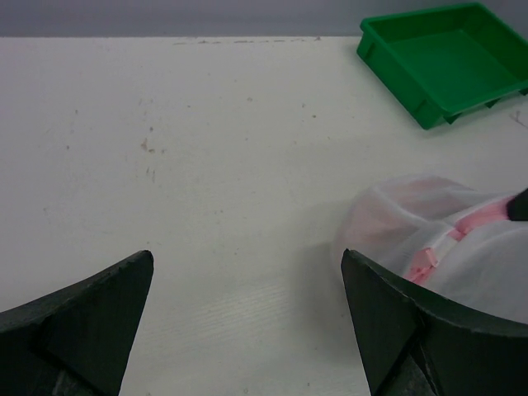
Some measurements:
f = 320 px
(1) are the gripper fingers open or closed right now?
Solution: open, spread apart
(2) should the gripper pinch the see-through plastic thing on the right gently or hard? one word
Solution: gently
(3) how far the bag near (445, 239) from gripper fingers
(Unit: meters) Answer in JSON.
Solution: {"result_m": 0.153}
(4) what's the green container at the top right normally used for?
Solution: It's used for holding and sorting small items.
